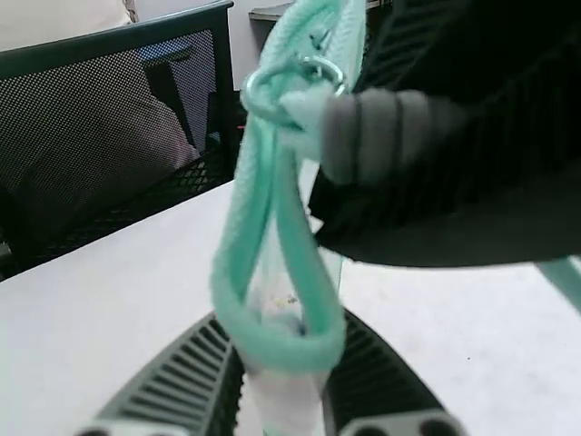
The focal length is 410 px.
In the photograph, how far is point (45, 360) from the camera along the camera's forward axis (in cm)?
35.5

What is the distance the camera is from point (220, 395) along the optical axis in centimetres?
8.7

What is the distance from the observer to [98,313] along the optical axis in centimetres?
39.1

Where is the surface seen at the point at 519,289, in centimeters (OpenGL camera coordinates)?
(17.6, -5.4, -31.8)

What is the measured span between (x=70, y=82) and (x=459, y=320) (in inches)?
23.70

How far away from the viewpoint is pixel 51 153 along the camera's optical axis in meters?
0.642

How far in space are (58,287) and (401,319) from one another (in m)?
0.356

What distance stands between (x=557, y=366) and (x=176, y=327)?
0.933ft

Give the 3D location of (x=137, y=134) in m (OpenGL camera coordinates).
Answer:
(-0.262, 0.145, -0.702)

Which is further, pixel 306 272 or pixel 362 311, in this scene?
pixel 362 311

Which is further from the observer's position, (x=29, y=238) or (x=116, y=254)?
(x=29, y=238)

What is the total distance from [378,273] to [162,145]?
51.0cm

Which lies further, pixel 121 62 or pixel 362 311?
pixel 121 62

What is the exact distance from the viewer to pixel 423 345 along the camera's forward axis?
0.954ft

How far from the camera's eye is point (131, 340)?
0.353m

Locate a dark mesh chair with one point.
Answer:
(109, 118)

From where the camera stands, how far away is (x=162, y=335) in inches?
13.76

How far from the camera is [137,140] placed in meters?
0.707
